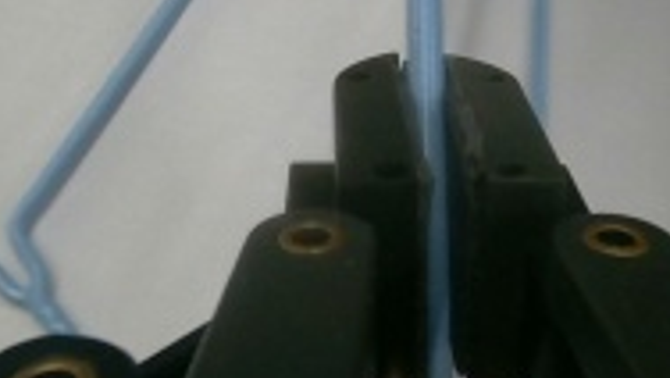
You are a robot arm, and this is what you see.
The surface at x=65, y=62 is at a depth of 22.3 cm.
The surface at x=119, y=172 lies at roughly 21.2 cm from the camera.
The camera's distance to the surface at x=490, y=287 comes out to 8.8 cm.
